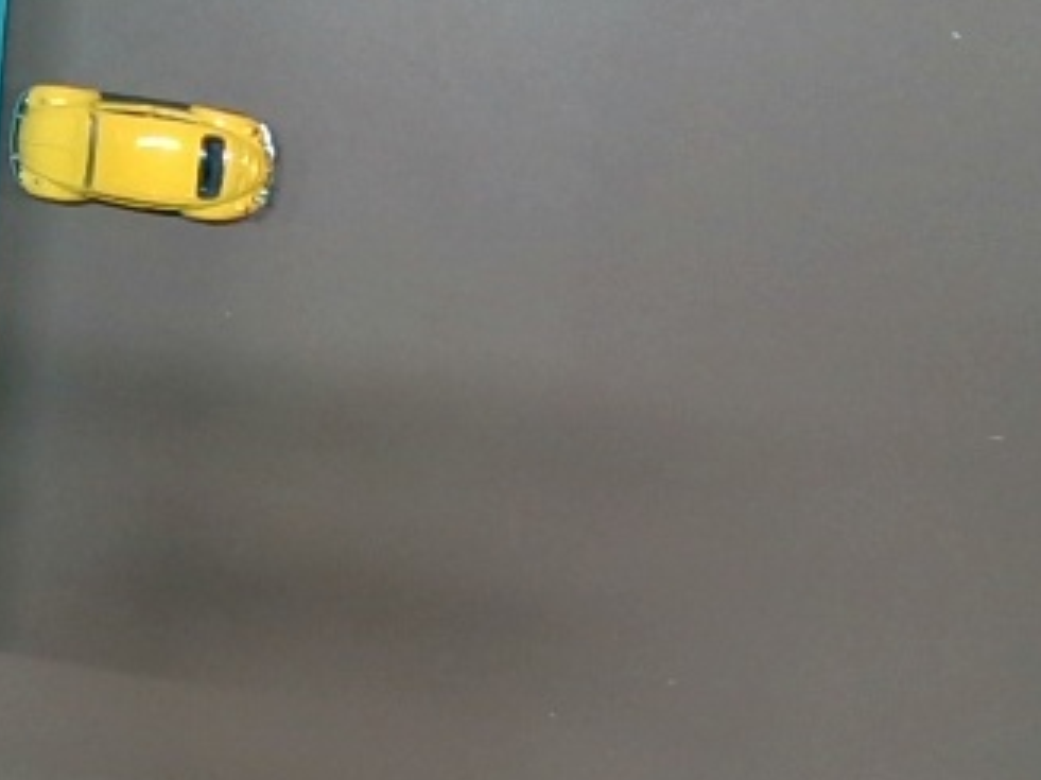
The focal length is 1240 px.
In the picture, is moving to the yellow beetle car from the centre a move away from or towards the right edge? Away from
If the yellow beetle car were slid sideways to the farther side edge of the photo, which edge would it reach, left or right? Right
